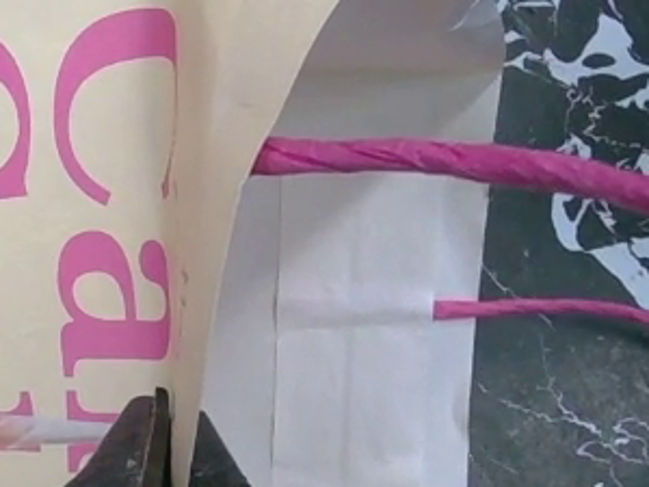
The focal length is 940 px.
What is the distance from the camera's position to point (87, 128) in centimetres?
16.5

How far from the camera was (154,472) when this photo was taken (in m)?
0.109

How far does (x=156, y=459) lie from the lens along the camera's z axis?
11.3cm

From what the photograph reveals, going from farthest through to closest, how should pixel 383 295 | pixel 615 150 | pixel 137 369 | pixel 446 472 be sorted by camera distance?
1. pixel 615 150
2. pixel 446 472
3. pixel 383 295
4. pixel 137 369

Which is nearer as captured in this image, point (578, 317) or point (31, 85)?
point (31, 85)

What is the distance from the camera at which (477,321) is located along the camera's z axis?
28.9 cm

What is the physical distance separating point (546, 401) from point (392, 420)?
6.0 cm

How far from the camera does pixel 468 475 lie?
282mm

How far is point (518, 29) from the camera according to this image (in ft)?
1.007

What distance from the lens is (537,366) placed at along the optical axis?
0.291m

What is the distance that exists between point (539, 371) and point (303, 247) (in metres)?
0.096

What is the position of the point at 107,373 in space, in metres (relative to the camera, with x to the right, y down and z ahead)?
(-0.038, 0.023, 0.160)

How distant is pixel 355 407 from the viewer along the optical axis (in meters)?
0.248

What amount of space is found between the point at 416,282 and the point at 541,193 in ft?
0.219

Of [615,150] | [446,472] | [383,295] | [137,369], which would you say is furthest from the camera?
[615,150]

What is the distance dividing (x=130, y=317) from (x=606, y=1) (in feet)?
0.694

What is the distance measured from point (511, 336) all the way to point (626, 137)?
0.071m

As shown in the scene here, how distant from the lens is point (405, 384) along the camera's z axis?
0.253 metres

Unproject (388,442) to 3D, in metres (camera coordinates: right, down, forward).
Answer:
(0.016, 0.054, 0.254)

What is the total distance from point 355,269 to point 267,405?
0.136 feet

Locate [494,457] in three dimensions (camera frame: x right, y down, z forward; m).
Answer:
(0.049, 0.064, 0.284)

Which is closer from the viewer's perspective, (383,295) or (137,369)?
(137,369)

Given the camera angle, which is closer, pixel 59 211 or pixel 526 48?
pixel 59 211
